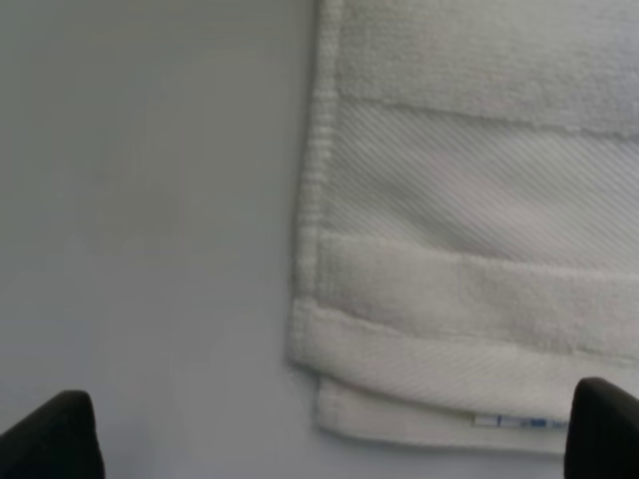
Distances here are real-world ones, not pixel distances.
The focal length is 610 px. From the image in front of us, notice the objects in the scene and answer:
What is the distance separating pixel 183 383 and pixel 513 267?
85 millimetres

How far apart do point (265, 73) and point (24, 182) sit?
0.199ft

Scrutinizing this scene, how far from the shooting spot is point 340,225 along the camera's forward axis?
13.6 cm

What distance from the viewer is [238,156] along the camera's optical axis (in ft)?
0.443

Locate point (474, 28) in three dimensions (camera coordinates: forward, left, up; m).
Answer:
(0.122, -0.031, 0.043)

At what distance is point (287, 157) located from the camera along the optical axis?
0.134 meters

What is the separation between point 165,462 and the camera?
16.2 centimetres

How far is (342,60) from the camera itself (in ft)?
0.415

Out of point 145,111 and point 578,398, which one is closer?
point 578,398

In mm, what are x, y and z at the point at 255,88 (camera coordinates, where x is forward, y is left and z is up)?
(130, 14, 33)

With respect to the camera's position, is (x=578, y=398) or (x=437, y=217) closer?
(x=578, y=398)

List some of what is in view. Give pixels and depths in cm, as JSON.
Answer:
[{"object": "thin label strip", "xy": [511, 422], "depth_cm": 15.0}]

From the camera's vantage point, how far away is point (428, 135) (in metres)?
0.129

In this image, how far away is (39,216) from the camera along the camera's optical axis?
0.142 metres

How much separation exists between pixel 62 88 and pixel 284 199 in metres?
0.053

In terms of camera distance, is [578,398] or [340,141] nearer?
[578,398]

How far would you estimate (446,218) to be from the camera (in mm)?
134

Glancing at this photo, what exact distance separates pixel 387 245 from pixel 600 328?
0.053m
